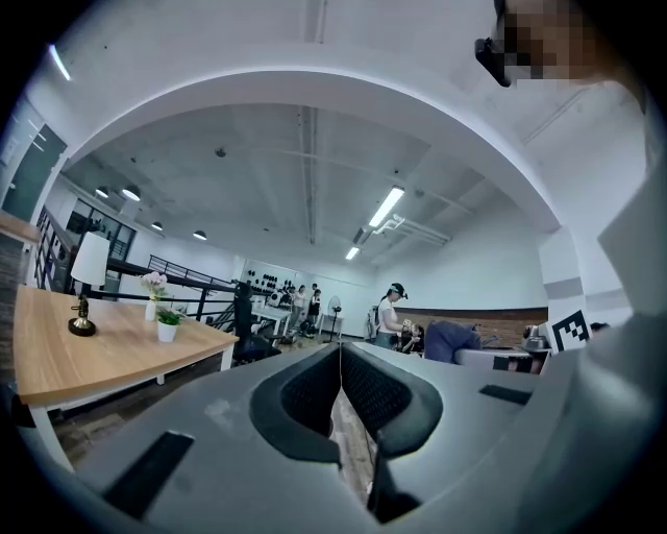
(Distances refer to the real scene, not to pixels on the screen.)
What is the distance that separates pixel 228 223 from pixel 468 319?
25.838 feet

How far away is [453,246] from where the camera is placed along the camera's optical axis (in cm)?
269.2

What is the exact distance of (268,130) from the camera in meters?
2.01

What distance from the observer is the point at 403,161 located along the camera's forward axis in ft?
6.84

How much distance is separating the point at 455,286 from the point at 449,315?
55.6 cm

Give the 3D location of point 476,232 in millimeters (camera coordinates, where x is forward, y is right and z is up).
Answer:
(2164, 2438, 578)

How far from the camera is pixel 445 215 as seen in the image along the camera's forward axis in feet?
9.06

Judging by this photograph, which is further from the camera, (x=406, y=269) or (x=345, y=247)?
(x=345, y=247)

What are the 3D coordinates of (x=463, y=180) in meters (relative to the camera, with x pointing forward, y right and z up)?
(1.962, 2.064, 1.371)

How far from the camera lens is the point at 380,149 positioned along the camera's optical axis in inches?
79.12

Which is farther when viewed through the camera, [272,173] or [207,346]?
[272,173]

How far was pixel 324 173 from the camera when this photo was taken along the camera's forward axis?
2712mm

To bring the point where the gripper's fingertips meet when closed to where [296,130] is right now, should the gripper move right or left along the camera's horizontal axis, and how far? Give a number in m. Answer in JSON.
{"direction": "left", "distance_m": 0.622}

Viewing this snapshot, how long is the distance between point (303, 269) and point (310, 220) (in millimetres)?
1966

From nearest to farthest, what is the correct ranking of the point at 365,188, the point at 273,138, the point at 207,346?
the point at 207,346 < the point at 273,138 < the point at 365,188

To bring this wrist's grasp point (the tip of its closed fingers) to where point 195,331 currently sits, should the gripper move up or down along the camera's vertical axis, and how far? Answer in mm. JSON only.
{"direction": "down", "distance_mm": 397}

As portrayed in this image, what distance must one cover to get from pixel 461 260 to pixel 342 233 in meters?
3.45

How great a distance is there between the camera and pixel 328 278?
231.54 inches

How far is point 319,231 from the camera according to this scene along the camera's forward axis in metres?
5.11

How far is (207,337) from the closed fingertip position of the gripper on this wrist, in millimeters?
1200

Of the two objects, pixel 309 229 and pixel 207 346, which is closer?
pixel 207 346

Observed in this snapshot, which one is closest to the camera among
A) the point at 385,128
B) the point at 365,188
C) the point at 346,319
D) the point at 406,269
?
the point at 385,128

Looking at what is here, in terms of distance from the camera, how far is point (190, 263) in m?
5.10

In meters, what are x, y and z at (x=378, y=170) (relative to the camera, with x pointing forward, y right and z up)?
(2.401, 0.731, 1.617)

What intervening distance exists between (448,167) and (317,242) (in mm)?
4897

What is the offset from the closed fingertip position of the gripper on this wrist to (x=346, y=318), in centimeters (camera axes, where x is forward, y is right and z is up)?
(553.8, 38.6, -192.0)

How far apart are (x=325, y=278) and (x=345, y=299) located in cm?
107.8
